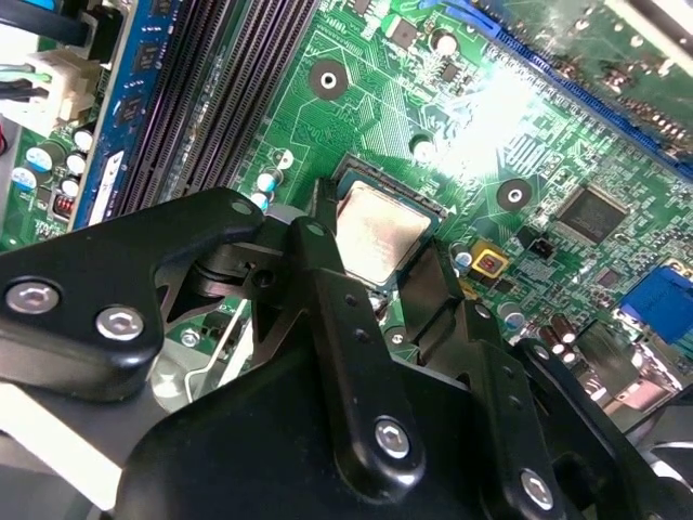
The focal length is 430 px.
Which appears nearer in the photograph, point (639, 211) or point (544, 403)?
point (544, 403)

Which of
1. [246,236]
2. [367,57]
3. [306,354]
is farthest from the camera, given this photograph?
[367,57]

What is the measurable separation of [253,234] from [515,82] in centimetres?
9.4

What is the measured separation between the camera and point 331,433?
6.5 cm

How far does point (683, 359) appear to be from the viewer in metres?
0.155

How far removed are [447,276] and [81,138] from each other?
0.394 feet

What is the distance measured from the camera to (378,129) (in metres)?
0.140

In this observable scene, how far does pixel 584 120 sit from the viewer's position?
0.453ft

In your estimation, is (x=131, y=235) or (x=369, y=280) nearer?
(x=131, y=235)

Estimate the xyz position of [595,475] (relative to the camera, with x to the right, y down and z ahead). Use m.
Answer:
(0.055, 0.048, 0.093)

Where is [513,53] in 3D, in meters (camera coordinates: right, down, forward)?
(0.049, -0.060, 0.124)

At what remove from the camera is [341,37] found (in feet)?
0.415

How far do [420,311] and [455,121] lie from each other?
6.2 cm

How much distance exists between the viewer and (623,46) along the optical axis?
0.071 m

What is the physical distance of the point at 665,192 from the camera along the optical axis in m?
0.150

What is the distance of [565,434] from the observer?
10.1cm

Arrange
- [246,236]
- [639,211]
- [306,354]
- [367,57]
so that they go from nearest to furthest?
[306,354] → [246,236] → [367,57] → [639,211]

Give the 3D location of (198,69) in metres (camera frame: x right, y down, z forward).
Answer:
(-0.044, -0.056, 0.127)

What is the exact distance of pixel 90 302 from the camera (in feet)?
0.216

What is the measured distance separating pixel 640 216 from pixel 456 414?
0.120m

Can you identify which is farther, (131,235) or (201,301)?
(201,301)

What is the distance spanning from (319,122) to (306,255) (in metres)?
0.058

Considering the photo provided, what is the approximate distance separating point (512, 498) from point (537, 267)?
11.7cm
